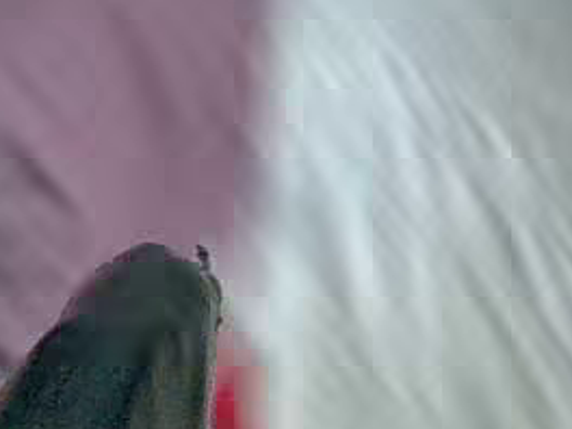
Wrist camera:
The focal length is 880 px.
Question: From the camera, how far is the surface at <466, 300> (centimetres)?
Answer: Its depth is about 42.4 cm.

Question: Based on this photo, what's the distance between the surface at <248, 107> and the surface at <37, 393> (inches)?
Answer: approx 17.4 in

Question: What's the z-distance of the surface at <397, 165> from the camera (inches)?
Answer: It's roughly 20.2 in from the lens.

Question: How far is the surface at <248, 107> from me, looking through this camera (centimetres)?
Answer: 50.5 cm, roughly.

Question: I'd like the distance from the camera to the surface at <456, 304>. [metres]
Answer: It's 0.420 m away.

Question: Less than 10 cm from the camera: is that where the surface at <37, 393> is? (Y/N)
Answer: Y

